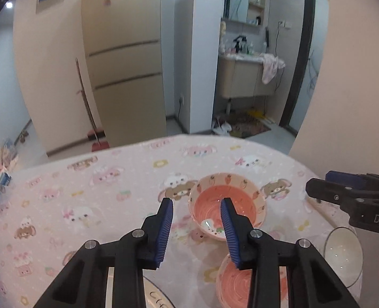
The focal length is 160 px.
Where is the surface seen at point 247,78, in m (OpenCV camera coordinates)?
(0.560, -0.744, 1.409)

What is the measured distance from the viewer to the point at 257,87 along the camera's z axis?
153.9 centimetres

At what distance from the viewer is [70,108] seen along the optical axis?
1272 mm

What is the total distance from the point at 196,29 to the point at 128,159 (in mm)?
1141

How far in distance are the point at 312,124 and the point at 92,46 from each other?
1228 millimetres

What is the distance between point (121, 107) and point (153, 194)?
98.6cm

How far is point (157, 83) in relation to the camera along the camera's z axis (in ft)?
3.577

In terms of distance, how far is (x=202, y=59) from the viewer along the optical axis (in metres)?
1.167

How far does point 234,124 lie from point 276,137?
1.764 ft

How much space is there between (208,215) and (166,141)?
0.801 ft

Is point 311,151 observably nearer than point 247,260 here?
No

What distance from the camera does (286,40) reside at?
133.2 cm

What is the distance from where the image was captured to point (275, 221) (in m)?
0.263

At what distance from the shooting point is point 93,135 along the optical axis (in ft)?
4.690

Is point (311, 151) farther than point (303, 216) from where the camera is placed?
Yes

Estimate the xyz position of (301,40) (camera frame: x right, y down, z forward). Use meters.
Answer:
(1.198, -1.264, 1.151)

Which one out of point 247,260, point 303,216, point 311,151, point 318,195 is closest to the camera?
point 247,260

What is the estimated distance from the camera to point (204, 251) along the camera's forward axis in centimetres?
22.8

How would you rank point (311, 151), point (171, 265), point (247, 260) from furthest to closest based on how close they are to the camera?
point (311, 151), point (171, 265), point (247, 260)

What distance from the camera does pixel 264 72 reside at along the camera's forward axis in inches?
54.62

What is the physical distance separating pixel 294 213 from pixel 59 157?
2025mm

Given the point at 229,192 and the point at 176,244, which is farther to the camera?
the point at 229,192

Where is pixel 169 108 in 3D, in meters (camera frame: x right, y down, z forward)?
(-0.235, -0.525, 1.849)
